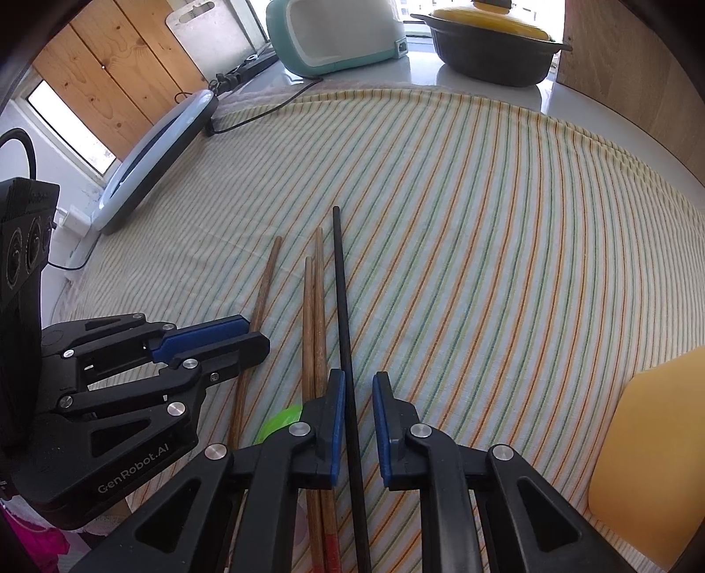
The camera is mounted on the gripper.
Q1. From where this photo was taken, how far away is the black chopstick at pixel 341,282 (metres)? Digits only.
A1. 0.146

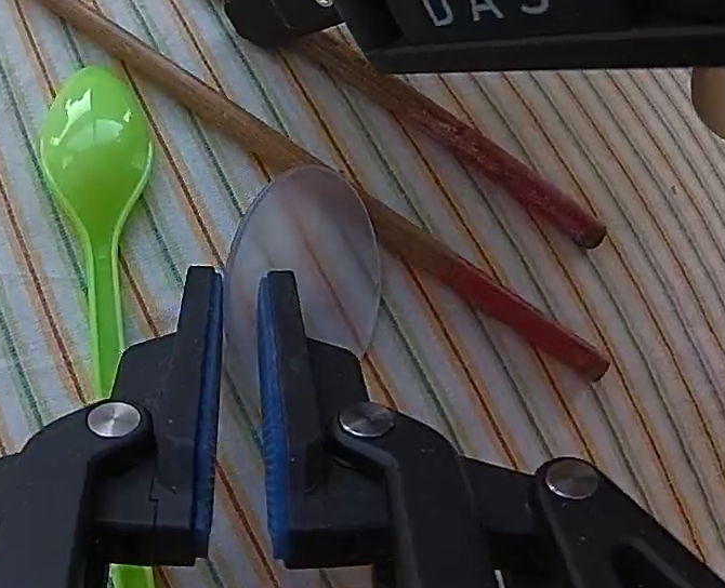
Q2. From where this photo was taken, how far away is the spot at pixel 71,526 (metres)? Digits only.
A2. 0.062

